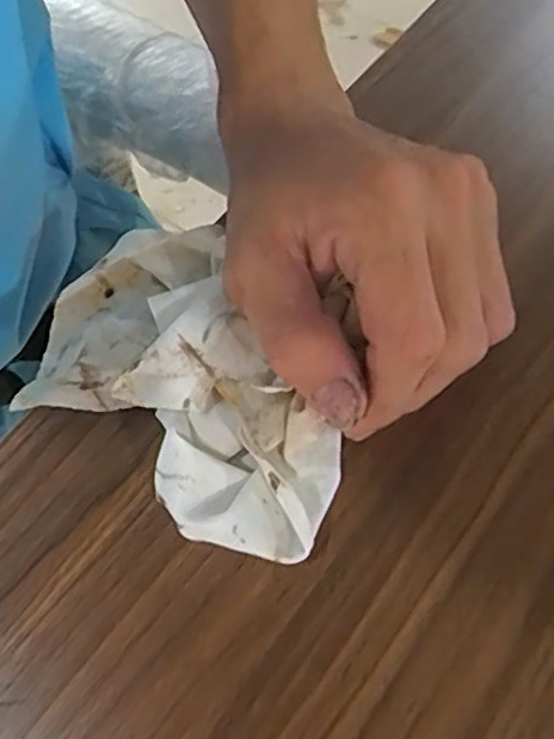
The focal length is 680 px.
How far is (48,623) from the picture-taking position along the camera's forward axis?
8.20 inches

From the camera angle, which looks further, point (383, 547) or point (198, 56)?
point (198, 56)

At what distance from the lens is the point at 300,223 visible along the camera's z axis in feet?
0.67

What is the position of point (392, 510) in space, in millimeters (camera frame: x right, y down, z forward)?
(38, 46, 224)

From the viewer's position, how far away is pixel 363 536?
22.0 cm

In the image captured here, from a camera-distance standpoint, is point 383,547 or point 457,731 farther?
point 383,547

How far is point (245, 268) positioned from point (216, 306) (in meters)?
0.03

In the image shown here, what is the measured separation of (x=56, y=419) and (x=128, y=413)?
26 millimetres

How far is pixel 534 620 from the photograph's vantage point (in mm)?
205

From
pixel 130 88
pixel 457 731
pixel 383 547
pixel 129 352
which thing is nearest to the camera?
pixel 457 731

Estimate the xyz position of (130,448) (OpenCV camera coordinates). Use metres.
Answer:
(-0.051, 0.028, 0.236)

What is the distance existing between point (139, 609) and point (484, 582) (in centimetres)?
10.8

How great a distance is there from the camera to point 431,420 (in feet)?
0.78

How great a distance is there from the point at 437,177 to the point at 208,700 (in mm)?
167

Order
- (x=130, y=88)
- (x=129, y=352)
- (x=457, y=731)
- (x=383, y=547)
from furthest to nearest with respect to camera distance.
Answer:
(x=130, y=88), (x=129, y=352), (x=383, y=547), (x=457, y=731)

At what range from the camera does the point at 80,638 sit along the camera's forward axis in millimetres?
206

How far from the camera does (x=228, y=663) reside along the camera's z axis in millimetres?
204

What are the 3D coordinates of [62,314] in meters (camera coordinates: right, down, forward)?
(-0.087, -0.022, 0.276)

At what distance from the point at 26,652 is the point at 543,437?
182 millimetres

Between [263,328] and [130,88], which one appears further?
[130,88]

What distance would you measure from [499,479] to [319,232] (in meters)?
0.10

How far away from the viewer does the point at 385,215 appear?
7.32 inches

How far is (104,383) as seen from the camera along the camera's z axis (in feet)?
0.81
